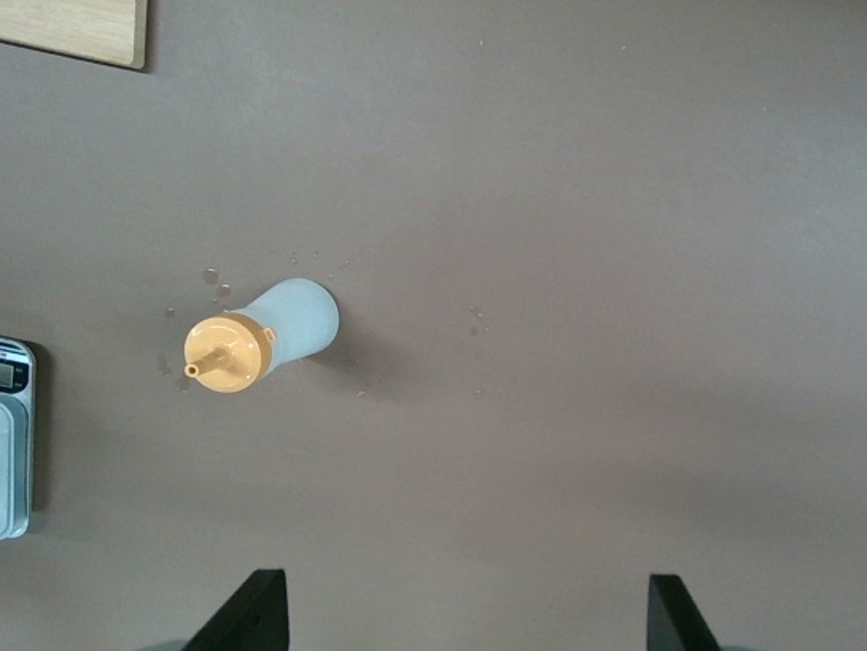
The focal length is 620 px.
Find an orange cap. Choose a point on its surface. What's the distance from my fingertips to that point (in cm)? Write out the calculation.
Where the fingertips would meet: pixel (472, 586), depth ≈ 16.4 cm
Orange cap: pixel (228, 350), depth ≈ 41.2 cm
Forward = object depth - fingertip depth = 41.2 - 16.4 = 24.8 cm
Right of the fingertips ≈ -18.0 cm
Down from the fingertips ≈ -6.8 cm
Total distance = √(forward² + right² + down²) = √(24.8² + (-18.0)² + (-6.8)²) = 31.4 cm
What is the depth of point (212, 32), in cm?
51.3
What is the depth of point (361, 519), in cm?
62.2
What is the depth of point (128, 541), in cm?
63.2
